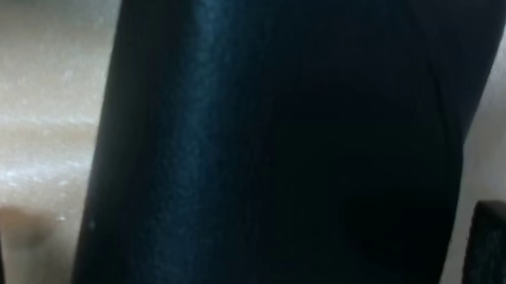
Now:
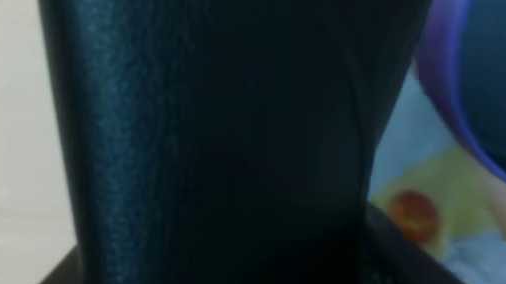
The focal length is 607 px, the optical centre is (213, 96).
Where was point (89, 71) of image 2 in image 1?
moved
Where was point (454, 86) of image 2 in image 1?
out of view
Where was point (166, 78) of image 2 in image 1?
moved
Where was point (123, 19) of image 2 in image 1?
moved
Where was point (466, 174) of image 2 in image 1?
out of view
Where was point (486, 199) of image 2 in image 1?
out of view
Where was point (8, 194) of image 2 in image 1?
out of view
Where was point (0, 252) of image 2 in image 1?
out of view
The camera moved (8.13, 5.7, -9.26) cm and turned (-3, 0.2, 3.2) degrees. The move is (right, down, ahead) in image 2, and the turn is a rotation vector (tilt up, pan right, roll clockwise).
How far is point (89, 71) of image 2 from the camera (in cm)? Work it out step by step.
In image 1: it moved, so can't triangulate
Depth by eye ≈ 7.3 cm
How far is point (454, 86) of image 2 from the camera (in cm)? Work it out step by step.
In image 1: out of view, so can't triangulate
Depth by eye ≈ 22.2 cm
